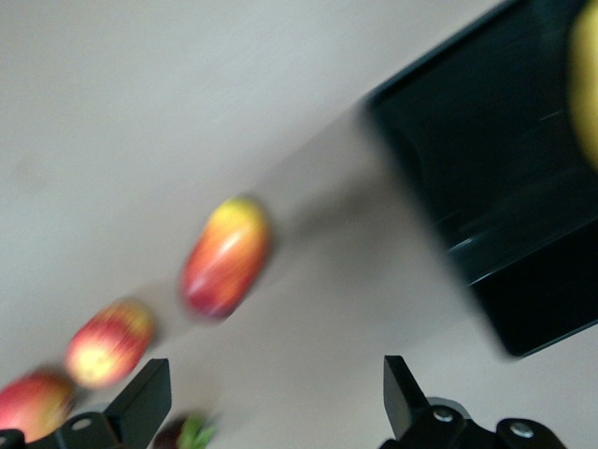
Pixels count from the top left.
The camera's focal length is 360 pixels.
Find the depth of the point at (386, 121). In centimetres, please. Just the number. 31.9
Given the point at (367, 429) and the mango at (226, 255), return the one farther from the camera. point at (367, 429)
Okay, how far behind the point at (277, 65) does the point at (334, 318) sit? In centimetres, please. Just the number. 8.8
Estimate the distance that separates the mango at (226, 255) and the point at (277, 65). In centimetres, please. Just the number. 16.6
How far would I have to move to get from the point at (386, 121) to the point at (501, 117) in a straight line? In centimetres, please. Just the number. 10.1
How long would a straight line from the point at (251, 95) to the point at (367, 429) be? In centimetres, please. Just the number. 41.1
